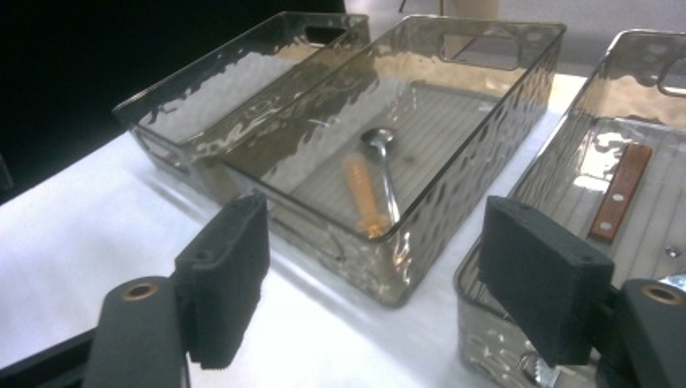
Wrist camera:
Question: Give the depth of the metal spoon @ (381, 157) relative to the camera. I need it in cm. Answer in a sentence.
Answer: The camera is separated from the metal spoon @ (381, 157) by 32.5 cm.

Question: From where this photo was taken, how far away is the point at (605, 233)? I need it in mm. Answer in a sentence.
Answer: Measured from the camera, the point at (605, 233) is 219 mm away.

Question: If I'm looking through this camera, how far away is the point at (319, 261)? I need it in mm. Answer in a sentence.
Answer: Measured from the camera, the point at (319, 261) is 259 mm away.

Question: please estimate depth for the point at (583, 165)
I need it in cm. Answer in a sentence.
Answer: The point at (583, 165) has a depth from the camera of 27.6 cm.

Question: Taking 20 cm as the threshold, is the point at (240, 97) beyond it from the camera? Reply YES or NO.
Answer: YES

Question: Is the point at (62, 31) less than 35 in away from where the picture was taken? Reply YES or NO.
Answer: YES

